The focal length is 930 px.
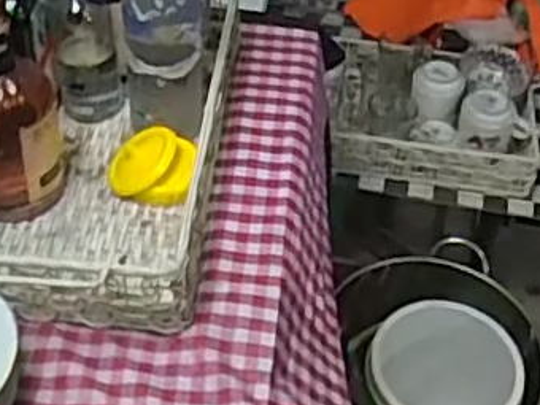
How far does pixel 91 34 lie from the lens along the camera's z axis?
0.933 m

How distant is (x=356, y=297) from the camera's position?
1482mm

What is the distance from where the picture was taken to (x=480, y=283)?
4.802 ft

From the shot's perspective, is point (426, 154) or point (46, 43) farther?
point (426, 154)

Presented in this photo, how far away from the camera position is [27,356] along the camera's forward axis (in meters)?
0.796

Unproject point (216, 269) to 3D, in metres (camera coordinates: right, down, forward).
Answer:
(-0.048, 0.060, 0.864)

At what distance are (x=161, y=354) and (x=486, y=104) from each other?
805 millimetres

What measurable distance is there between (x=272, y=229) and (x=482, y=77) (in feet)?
2.483

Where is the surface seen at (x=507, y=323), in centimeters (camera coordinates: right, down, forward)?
(35.6, 17.8, 141.5)

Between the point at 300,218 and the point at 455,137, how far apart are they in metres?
0.569

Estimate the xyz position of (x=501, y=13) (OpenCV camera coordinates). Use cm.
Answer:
(40.9, -33.4, 161.2)

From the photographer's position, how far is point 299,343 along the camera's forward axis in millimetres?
876

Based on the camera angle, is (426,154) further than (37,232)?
Yes

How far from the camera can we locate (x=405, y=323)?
1.436 m

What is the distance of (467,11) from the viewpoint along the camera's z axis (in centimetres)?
162.0

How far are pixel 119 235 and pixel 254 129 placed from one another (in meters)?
0.195

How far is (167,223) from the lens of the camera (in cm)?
89.7

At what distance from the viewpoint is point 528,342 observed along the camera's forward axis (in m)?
1.389

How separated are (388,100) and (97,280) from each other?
2.603 ft

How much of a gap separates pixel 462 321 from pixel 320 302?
1.780ft
